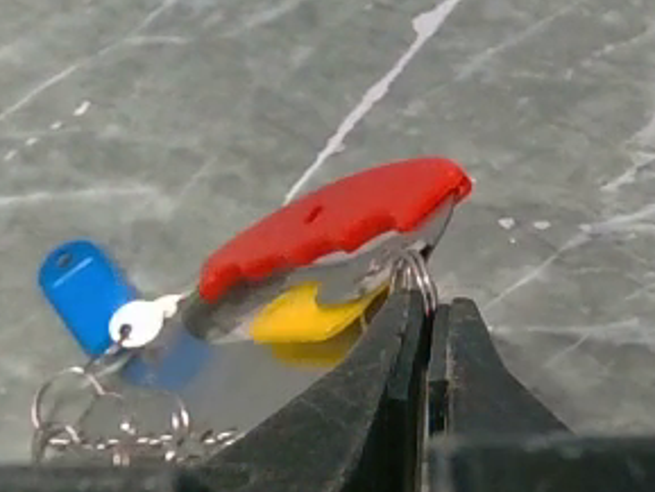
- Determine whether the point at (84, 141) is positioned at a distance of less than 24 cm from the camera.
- no
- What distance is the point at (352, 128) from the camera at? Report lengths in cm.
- 30.6 cm.
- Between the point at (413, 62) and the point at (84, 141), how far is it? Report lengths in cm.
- roughly 12.5 cm
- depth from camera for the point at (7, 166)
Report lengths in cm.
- Somewhere near 34.8 cm.
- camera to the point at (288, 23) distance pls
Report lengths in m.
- About 0.340 m.
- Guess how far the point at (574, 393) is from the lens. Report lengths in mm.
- The point at (574, 393) sits about 236 mm away.
